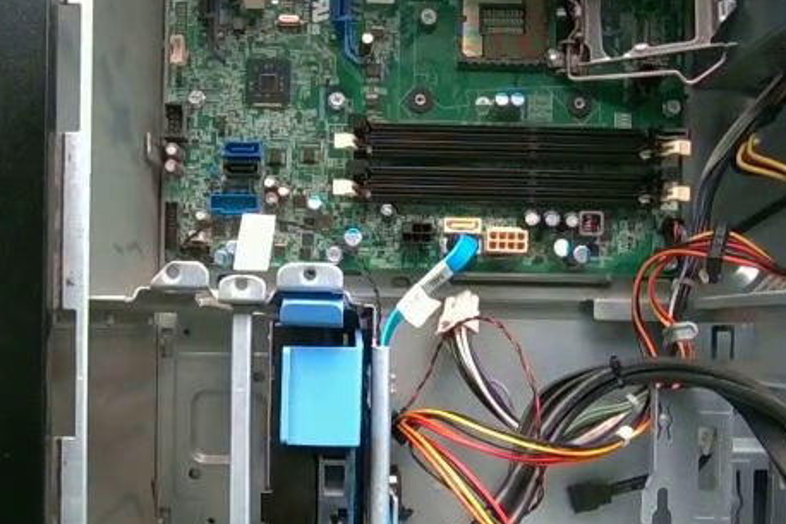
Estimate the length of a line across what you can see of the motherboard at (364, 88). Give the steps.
Physical span ~ 24.0 cm
Opposite edges: (166, 83), (681, 97)
Span in pixels = sqrt((681 - 166)**2 + (97 - 83)**2) = 515 px
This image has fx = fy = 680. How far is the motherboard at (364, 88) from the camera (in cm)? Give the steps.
Depth = focal length * physical span / span in pixels = 680 * 24.0 / 515 = 31.7 cm
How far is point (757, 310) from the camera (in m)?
0.257
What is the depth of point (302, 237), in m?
0.315
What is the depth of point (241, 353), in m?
0.181
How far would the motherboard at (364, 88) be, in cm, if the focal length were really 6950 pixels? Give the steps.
Depth = focal length * physical span / span in pixels = 6950 * 24.0 / 515 = 323.9 cm
